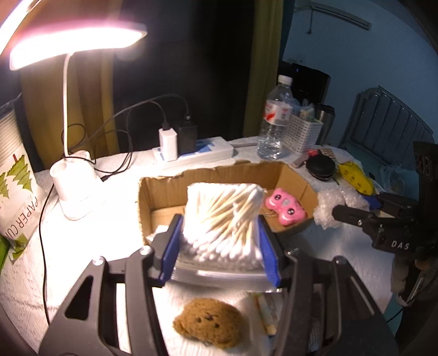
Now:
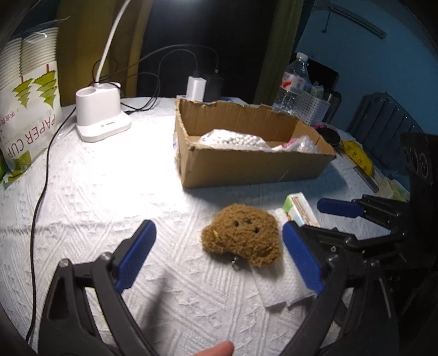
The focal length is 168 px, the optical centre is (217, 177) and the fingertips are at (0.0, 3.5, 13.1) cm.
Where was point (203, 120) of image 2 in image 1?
[173, 192]
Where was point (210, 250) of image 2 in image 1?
[181, 335]
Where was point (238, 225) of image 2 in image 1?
[200, 322]
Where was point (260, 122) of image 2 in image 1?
[238, 178]
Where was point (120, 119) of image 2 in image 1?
[96, 192]
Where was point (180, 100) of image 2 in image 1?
[143, 179]
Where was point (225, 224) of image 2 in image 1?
[189, 320]
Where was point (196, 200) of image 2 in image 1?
[170, 286]
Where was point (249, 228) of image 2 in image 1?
[209, 324]
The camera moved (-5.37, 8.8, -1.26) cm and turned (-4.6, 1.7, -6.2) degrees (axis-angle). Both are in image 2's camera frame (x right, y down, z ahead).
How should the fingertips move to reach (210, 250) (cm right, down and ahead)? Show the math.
In image 1: (181, 335)
Lens distortion: too large to triangulate
Estimated depth ≈ 14.1 cm
Right of the camera ≈ -0.6 cm
Down from the camera ≈ 6.6 cm
Offset = (right, down, depth) - fingertips = (-0.6, 6.6, 14.1) - (0.0, 3.5, 13.1) = (-0.6, 3.1, 1.0) cm
Between the fingers? no
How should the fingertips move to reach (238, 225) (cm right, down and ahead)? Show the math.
In image 1: (200, 322)
Lens distortion: too large to triangulate
Estimated depth ≈ 14.3 cm
Right of the camera ≈ 1.8 cm
Down from the camera ≈ 4.3 cm
Offset = (right, down, depth) - fingertips = (1.8, 4.3, 14.3) - (0.0, 3.5, 13.1) = (1.8, 0.8, 1.2) cm
Between the fingers? maybe
